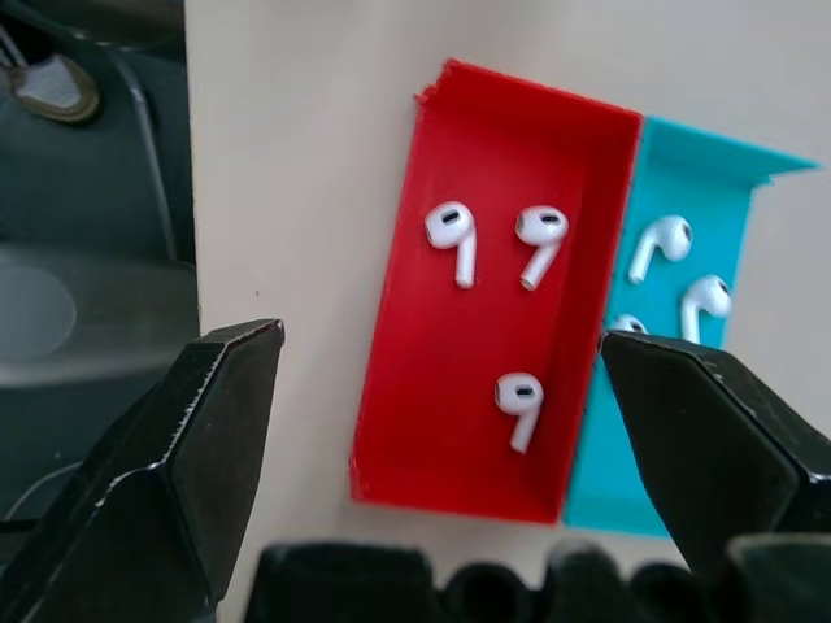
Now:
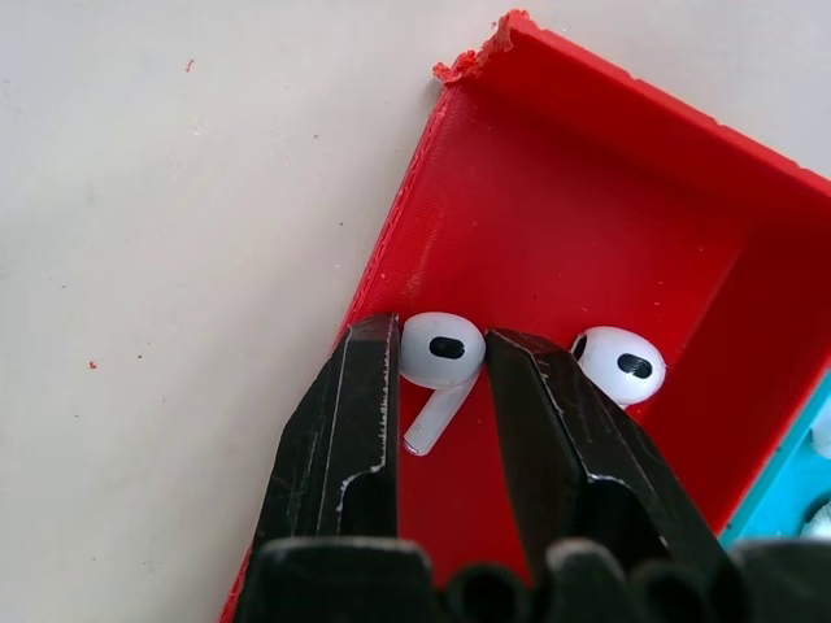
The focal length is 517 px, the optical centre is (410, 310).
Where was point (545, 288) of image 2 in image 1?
[493, 197]
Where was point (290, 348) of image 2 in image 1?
[368, 255]
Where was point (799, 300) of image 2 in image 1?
[611, 168]
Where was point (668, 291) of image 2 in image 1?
[555, 187]
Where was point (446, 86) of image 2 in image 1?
[420, 105]
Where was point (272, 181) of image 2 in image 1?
[344, 168]
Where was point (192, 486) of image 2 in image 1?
[326, 349]
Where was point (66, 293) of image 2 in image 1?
[244, 248]
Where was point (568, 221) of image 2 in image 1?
[495, 160]
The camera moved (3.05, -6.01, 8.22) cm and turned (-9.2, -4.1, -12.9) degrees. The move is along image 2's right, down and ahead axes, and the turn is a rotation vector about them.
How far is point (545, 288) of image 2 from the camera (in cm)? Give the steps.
Match in image 1: (493, 197)
Lens distortion: small
Corrected for the turn = (493, 197) rotated by (9.2, 4.1, 12.9) degrees = (571, 132)
Disparity in y = 132 - 288 = -156 px
Pixels from centre = 132 - 310 = -178 px
Depth = (focal length * move down - pixels from centre * move ahead) / disparity = (517 * (-6.01) - (-178) * 8.22) / (-156) = (-3107.17 - (-1463.16)) / (-156) = -1644.01 / (-156) = 10.5 cm
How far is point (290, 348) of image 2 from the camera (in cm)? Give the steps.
Match in image 1: (368, 255)
Lens distortion: small
Corrected for the turn = (368, 255) rotated by (9.2, 4.1, 12.9) degrees = (427, 166)
Disparity in y = 166 - 348 = -182 px
Pixels from centre = 166 - 310 = -144 px
Depth = (focal length * move down - pixels from centre * move ahead) / disparity = (517 * (-6.01) - (-144) * 8.22) / (-182) = (-3107.17 - (-1183.68)) / (-182) = -1923.49 / (-182) = 10.6 cm
